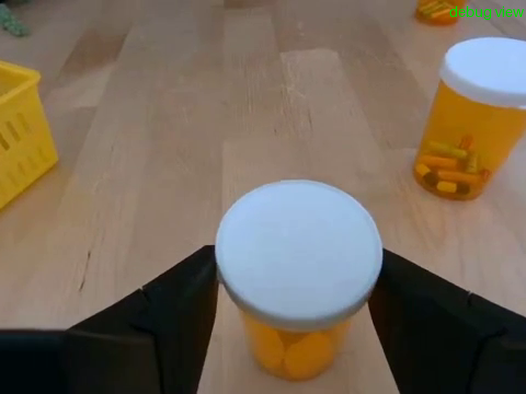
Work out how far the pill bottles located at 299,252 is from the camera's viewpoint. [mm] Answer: 92 millimeters
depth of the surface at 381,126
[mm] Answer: 231 millimeters
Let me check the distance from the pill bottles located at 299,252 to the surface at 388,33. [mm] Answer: 291 millimeters
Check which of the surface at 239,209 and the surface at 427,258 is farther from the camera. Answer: The surface at 427,258
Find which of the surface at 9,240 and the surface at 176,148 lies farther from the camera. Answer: The surface at 176,148
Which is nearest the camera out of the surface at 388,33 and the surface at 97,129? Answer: The surface at 97,129
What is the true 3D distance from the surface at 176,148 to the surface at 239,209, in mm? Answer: 134 millimeters
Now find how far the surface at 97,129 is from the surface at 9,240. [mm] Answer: 94 millimeters
